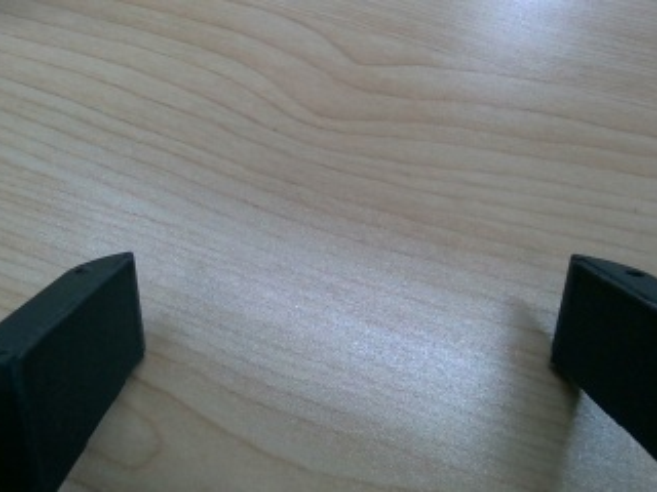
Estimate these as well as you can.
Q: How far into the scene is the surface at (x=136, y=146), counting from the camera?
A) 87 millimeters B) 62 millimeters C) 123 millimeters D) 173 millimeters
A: C)
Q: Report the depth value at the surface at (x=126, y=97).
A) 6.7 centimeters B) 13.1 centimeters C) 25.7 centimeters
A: B)
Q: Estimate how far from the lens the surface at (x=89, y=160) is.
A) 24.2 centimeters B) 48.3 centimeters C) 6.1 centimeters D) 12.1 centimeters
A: D)
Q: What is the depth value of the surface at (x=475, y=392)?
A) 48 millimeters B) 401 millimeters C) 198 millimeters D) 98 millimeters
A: D)
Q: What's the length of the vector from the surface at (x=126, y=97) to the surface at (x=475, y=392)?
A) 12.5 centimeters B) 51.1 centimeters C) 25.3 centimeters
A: A)
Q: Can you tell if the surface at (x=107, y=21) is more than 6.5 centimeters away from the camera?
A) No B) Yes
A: B)
